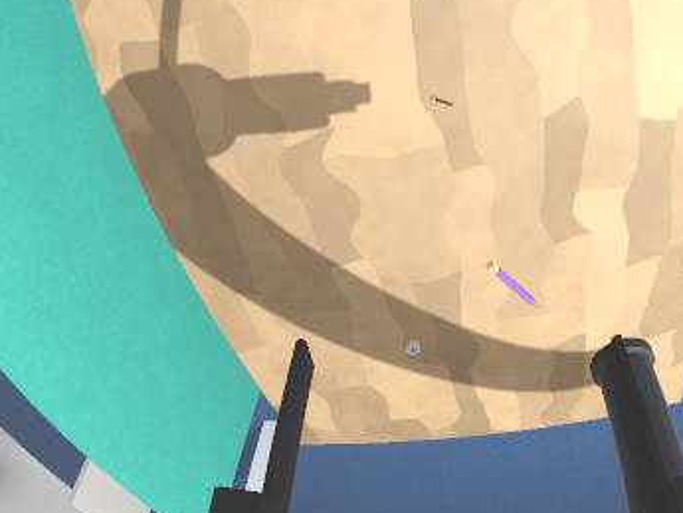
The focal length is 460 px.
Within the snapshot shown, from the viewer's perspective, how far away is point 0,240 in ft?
1.343

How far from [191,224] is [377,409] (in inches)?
14.68

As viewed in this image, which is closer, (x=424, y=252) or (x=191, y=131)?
(x=191, y=131)

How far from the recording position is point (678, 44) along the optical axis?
0.282 metres

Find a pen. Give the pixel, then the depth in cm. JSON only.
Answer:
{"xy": [511, 284], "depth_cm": 46.1}

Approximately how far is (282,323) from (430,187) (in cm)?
26.6

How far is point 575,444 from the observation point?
1875 millimetres

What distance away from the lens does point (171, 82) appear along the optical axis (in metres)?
0.402

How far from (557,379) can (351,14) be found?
0.515 m

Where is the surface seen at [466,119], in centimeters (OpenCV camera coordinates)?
(10.6, -12.0, 37.3)

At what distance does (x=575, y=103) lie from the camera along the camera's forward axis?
34.1 cm

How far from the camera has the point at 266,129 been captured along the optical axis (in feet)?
1.364

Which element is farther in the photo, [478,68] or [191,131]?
[191,131]

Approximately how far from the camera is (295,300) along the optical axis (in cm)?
54.1

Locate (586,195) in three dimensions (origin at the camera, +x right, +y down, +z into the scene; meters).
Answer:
(0.234, -0.060, 0.390)

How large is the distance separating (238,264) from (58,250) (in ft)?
0.767

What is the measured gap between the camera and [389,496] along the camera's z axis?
2441 mm
